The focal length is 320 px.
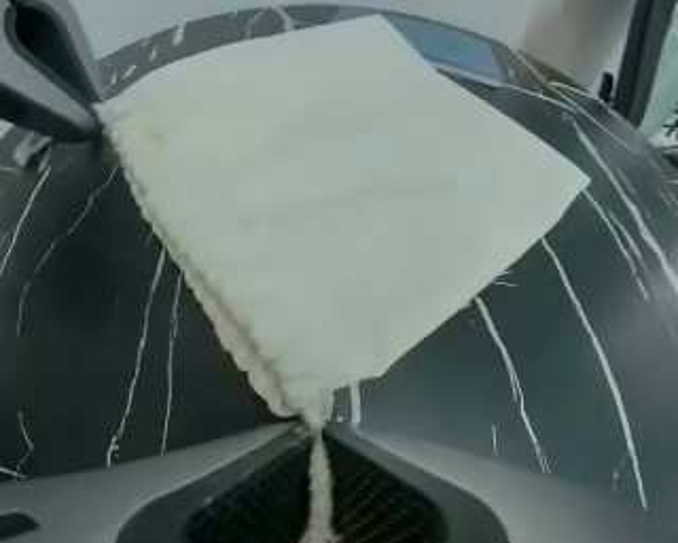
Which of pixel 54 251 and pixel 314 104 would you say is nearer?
pixel 54 251

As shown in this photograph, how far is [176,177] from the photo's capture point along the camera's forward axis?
0.159 m

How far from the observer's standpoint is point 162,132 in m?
0.175

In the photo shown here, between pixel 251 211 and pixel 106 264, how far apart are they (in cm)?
8.2

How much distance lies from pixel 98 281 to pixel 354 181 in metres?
0.146

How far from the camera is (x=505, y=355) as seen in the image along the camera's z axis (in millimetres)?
148

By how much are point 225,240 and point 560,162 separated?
0.287m

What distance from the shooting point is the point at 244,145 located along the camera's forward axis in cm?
17.6

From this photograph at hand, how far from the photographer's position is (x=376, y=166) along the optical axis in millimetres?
181

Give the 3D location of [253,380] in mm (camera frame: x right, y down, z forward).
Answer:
(-36, 47, 128)

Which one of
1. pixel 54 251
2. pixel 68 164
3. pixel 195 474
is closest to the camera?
pixel 195 474

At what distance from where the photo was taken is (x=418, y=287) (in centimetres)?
15.3

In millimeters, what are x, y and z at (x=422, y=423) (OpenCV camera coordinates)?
(36, 64, 127)

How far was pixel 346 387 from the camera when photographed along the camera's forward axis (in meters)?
0.133

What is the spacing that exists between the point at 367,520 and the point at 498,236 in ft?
0.531

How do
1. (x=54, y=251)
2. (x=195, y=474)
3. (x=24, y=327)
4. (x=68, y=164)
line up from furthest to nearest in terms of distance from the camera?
(x=68, y=164) > (x=54, y=251) > (x=24, y=327) > (x=195, y=474)

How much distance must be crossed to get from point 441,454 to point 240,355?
0.091m

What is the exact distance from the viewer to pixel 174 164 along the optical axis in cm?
16.3

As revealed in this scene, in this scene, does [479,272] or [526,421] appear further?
[479,272]

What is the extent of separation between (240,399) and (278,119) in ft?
0.548

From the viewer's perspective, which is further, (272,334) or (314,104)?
(314,104)

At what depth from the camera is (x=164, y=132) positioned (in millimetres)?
175

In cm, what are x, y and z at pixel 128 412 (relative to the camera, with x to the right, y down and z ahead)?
(-8.6, 5.9, 10.9)
